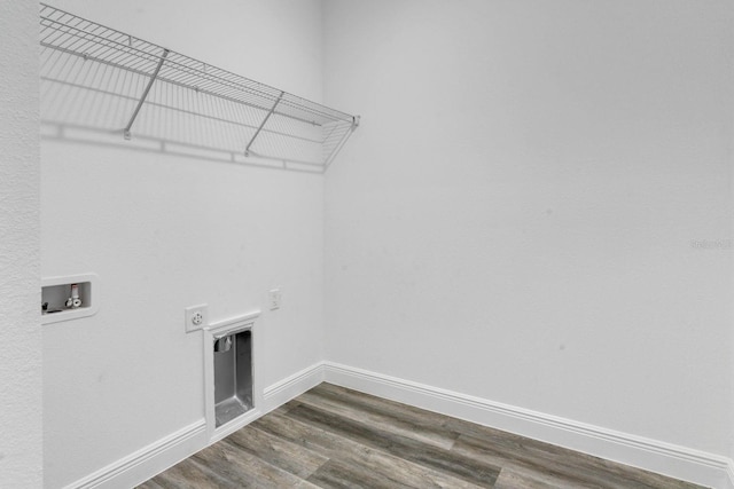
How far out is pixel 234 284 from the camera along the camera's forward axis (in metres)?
2.07

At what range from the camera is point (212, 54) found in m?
1.91

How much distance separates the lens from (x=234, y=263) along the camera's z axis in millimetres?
2061

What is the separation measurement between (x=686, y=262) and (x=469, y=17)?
157cm

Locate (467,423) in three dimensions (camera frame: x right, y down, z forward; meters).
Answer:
(0.55, 0.97, 2.16)

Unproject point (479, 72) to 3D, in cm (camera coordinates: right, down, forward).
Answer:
(59, -90, 208)

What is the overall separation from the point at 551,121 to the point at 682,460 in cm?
159

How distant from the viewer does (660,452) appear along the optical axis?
1724 millimetres

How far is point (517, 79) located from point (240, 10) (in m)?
1.45

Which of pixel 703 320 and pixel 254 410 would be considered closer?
pixel 703 320

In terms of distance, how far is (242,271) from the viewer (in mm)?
2109

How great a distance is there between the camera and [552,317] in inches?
76.7

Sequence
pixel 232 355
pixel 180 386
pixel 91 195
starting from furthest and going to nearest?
pixel 232 355 > pixel 180 386 > pixel 91 195

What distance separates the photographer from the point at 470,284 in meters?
2.16

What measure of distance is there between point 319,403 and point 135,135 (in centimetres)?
173

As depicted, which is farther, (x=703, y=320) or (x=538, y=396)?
(x=538, y=396)

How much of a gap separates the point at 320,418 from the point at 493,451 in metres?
0.92

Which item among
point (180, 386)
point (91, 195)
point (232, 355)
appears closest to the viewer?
point (91, 195)

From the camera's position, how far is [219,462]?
1813 millimetres

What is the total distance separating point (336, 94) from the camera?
102 inches

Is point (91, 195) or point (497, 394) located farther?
point (497, 394)

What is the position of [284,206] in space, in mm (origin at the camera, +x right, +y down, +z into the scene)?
(-488, -225, 2363)

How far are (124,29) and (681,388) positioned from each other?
2726 mm
